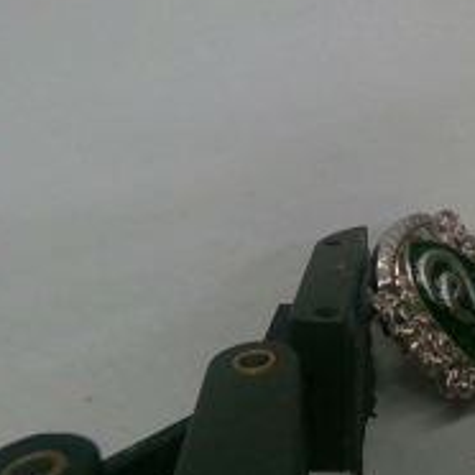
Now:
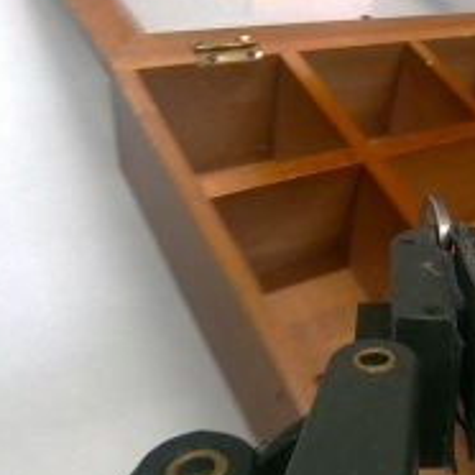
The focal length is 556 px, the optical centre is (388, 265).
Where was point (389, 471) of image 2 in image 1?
on the gripper
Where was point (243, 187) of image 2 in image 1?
out of view
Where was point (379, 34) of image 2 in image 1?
out of view
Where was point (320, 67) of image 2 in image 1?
out of view
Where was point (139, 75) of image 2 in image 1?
out of view
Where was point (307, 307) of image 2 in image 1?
out of view
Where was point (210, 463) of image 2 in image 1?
on the gripper
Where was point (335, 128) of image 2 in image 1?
out of view
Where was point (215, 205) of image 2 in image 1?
out of view
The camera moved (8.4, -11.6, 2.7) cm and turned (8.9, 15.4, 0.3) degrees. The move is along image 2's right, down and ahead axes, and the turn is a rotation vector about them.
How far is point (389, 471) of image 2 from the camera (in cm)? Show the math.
In image 1: it moves with the camera, so can't triangulate
Depth by eye ~ 5.5 cm
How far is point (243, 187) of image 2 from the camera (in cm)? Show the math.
In image 1: out of view, so can't triangulate
Depth by eye ~ 17.0 cm
